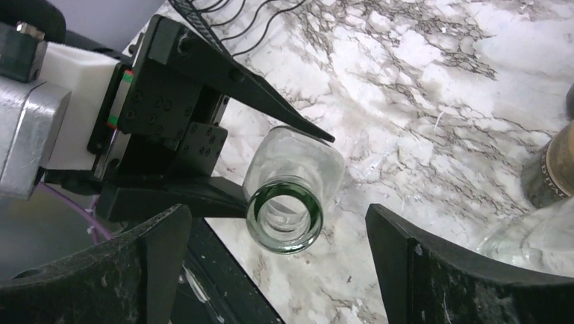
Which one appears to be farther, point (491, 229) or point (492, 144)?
point (492, 144)

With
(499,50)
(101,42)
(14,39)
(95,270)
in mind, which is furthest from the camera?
(101,42)

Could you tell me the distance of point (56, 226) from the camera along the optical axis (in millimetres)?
569

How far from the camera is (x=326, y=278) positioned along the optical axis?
37.8 cm

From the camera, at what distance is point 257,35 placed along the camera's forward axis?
513 mm

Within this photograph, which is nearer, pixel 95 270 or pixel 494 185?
pixel 95 270

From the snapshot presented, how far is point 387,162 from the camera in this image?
389 millimetres

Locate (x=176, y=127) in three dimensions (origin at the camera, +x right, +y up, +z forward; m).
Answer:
(-0.064, 0.020, 0.190)

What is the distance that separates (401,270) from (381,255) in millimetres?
23

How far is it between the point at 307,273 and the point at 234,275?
101 mm

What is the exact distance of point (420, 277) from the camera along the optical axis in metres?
0.088

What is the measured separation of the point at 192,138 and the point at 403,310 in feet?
0.526

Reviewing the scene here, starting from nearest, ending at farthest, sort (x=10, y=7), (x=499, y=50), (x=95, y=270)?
(x=95, y=270) → (x=10, y=7) → (x=499, y=50)

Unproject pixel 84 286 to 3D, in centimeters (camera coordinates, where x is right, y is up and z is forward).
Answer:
(-4.6, -2.8, 7.3)

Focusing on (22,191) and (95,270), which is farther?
(22,191)

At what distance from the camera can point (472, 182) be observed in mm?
349

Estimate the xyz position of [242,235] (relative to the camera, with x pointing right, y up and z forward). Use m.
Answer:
(-0.059, -0.099, 0.433)

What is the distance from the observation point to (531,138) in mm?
340

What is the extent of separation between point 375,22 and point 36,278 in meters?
0.468

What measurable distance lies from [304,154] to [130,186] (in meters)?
0.094

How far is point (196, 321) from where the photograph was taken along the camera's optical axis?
421mm

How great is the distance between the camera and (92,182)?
166mm

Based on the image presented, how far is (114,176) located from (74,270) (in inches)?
4.21
